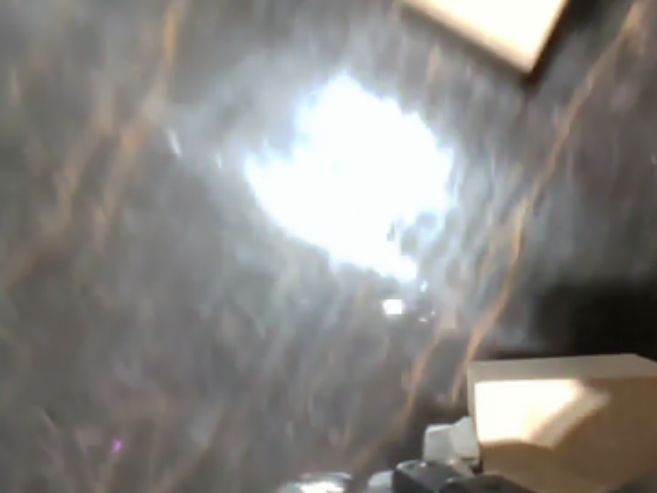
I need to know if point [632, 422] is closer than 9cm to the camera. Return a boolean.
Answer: false
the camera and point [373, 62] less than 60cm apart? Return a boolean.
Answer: true
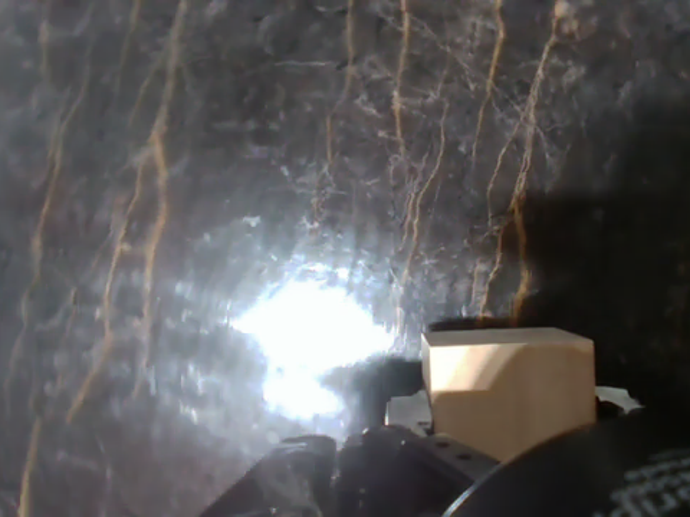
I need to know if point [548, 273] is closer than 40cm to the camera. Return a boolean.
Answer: true
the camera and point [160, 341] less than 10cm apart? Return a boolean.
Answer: false
